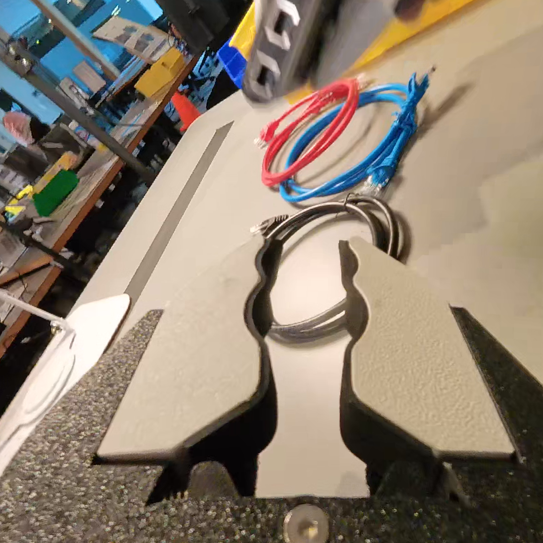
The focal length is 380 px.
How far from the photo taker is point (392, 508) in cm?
5.0

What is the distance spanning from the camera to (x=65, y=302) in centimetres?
177.5

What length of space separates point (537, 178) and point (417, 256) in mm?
77

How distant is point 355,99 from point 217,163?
262mm

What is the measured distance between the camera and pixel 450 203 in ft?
0.745

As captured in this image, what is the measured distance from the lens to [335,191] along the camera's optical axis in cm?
31.2

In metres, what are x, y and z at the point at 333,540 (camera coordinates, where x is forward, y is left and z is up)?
(0.048, -0.008, -0.035)

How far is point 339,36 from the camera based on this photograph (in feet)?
0.619

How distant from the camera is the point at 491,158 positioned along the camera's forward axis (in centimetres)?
22.6

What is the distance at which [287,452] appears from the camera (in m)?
0.204

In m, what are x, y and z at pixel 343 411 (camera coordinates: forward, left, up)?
(0.075, -0.015, -0.028)

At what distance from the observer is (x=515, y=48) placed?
0.889ft

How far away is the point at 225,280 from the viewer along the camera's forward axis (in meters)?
0.105

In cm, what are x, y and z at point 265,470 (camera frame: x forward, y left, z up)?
(20.7, 0.2, -10.7)
